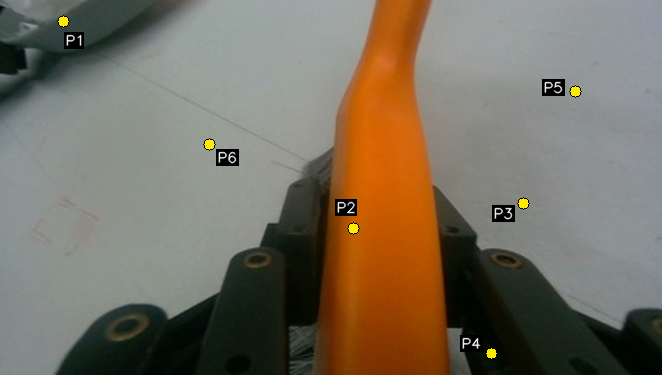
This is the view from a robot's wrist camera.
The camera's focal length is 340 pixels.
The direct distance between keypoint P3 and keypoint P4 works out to 7.6 centimeters.
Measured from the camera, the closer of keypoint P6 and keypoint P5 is keypoint P5.
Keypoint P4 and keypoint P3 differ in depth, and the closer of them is keypoint P4.
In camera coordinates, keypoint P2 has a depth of 7.2 centimeters.
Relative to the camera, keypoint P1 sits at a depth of 25.0 centimeters.
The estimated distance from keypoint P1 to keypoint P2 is 30.0 centimeters.
